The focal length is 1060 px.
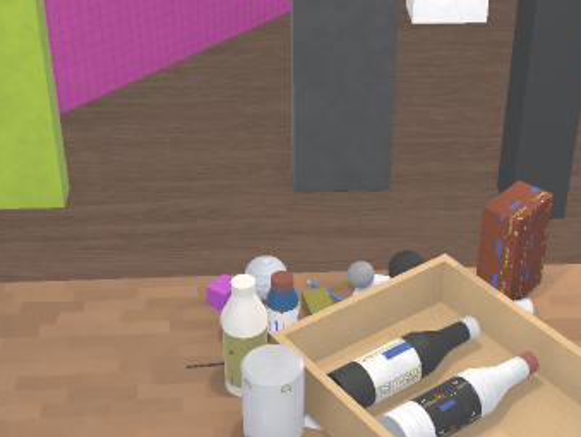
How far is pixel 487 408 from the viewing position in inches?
51.08

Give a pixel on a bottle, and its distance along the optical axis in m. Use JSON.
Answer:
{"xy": [242, 328], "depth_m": 1.307}

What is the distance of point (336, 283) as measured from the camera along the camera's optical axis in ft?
5.14

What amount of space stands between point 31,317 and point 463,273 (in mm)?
605

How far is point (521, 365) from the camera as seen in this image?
4.409 ft

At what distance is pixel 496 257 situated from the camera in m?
1.48

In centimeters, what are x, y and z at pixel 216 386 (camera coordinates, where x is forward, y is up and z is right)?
(138.8, -21.7, -9.5)

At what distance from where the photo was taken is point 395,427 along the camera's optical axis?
124.8 cm

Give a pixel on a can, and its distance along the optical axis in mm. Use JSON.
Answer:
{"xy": [273, 396], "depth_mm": 1239}

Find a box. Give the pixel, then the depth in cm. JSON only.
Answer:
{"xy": [515, 239], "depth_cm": 143.9}

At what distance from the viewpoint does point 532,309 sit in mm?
1476

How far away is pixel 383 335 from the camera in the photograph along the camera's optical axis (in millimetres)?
1464

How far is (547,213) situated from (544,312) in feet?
0.47

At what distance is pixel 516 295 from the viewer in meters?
1.51

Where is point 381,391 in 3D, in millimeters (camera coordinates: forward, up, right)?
(1320, -215, 113)
